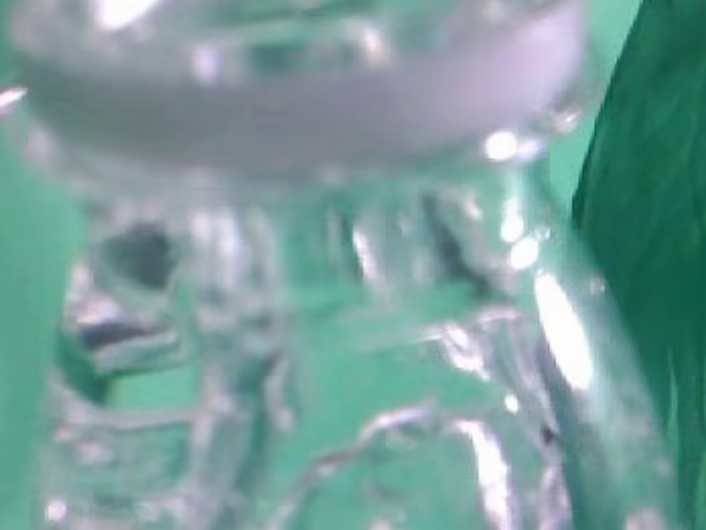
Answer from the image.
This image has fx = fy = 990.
What is the true 3D distance from the point at (29, 370) to the point at (31, 197)?
Options: 3.3 cm | 1.7 cm
3.3 cm

Is the distance from the camera to the point at (640, 256) smaller than the distance from the camera to the point at (29, 370)?
Options: No | Yes
No

Estimate the camera's range to the point at (672, 126).
Options: 82.1 cm | 48.4 cm
48.4 cm

The point at (670, 112) and the point at (640, 256): distance?
Options: 4.9 cm | 7.6 cm
7.6 cm

Does the gap between the lens and the point at (670, 112) exceed 28 cm?
Options: No | Yes
Yes

Compute the norm of the vector from the point at (672, 126) to the point at (47, 279).
Options: 69.1 cm | 36.8 cm
36.8 cm

Let me know whether the point at (15, 169) is farther from the camera than 30 cm.
Options: Yes | No
No

